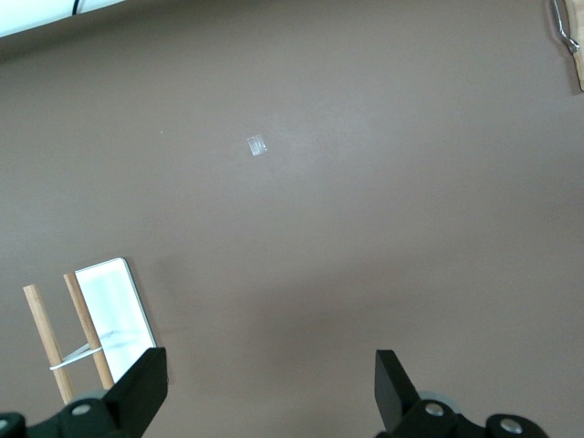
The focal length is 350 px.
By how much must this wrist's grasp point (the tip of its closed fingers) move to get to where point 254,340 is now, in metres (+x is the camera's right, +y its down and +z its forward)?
(-0.059, 0.140, 0.441)

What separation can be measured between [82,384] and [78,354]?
16.5cm

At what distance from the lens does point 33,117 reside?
59.6 cm

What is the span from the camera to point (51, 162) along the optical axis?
600mm

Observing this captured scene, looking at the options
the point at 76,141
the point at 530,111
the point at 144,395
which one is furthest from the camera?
the point at 76,141

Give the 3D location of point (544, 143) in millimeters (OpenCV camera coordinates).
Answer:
(394, -125, 553)

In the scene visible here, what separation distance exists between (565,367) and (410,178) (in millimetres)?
404

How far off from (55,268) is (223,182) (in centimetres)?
33.7

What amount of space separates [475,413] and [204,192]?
1.936 ft

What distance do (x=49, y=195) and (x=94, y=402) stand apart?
0.625 meters

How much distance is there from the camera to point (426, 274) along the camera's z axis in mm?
579

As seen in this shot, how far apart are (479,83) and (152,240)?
0.590 meters

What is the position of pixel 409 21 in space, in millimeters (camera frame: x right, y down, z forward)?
(179, -316, 549)

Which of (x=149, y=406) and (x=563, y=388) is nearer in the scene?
(x=149, y=406)

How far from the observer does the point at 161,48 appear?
574mm

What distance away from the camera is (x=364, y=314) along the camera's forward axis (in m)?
0.591

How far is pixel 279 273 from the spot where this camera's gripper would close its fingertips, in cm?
43.0

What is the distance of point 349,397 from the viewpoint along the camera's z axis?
0.604 metres

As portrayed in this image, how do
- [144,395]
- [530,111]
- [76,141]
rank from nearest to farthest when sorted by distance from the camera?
[144,395] → [530,111] → [76,141]

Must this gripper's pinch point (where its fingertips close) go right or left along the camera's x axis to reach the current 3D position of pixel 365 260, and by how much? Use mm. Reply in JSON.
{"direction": "right", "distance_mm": 127}

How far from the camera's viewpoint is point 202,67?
1.879 feet

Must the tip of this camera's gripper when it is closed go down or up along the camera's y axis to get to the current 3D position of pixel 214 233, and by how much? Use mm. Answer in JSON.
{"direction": "up", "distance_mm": 45}

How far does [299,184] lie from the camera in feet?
1.902

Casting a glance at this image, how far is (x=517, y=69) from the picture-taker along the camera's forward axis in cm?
54.7

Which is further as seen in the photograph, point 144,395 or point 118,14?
point 118,14

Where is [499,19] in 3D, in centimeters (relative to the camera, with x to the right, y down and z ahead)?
(31.7, -31.5, 54.2)
